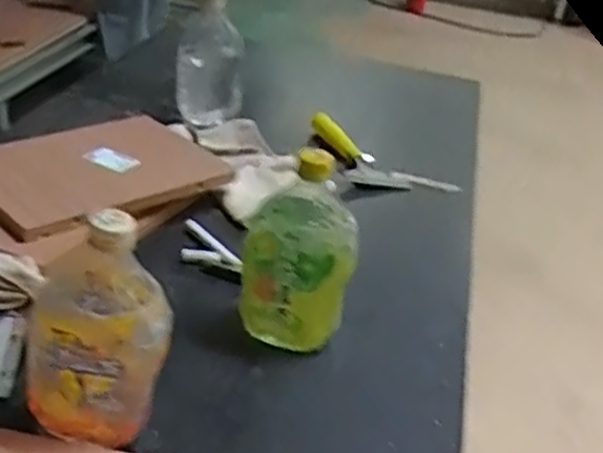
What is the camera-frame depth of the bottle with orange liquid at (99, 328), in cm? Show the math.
Edges: (122, 210), (78, 440)
Actual size parallel to the image plane: about 17.7 cm
Size in pixels = sqrt((122 - 78)^2 + (440 - 210)^2) = 234 px
Focal length: about 740 px
Depth = focal length * actual size / size in pixels = 740 * 17.7 / 234 = 56.0 cm
